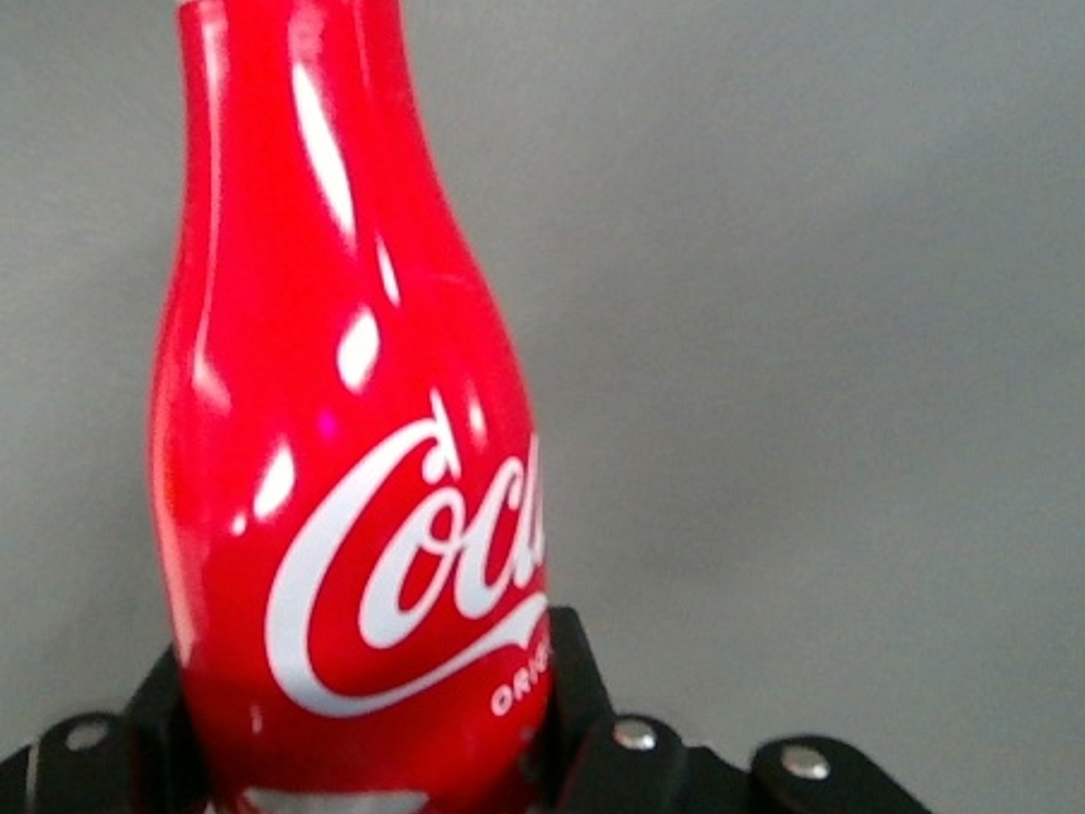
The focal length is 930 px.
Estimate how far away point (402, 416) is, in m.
0.101
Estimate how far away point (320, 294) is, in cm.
10.1
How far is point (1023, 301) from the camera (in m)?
0.304
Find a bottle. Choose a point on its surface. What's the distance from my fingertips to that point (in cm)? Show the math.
Where the fingertips would meet: at (375, 650), depth ≈ 15.5 cm
Bottle: at (344, 457), depth ≈ 9.9 cm
Forward = object depth − fingertip depth = 9.9 − 15.5 = -5.6 cm
Right of the fingertips ≈ 0.0 cm
Down from the fingertips ≈ -4.0 cm
Total distance = √(forward² + right² + down²) = √((-5.6)² + 0.0² + (-4.0)²) = 6.9 cm
